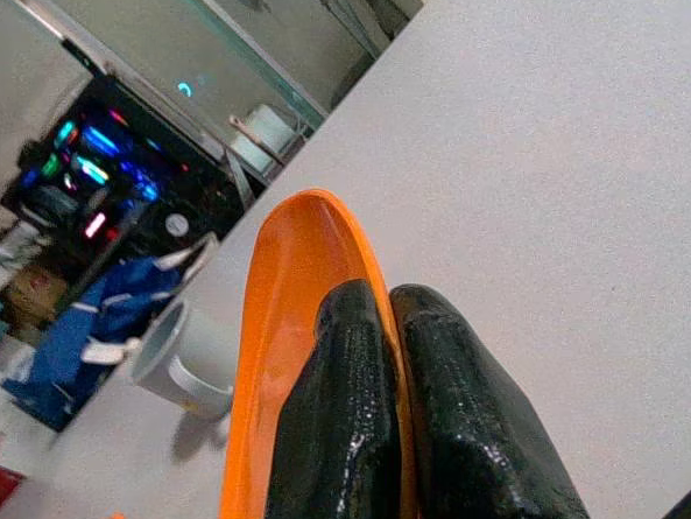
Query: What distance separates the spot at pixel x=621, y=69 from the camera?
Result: 29.9 centimetres.
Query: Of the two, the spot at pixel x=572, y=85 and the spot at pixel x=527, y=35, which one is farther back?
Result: The spot at pixel x=527, y=35.
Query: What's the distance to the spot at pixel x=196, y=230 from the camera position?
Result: 105.3 centimetres.
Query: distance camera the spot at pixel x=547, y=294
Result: 22.9 centimetres.
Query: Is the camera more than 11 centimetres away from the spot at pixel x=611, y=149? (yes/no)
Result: Yes.
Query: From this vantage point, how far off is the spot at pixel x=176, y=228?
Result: 104.1 centimetres.
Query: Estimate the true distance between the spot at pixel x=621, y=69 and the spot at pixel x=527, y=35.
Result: 16.2 centimetres.
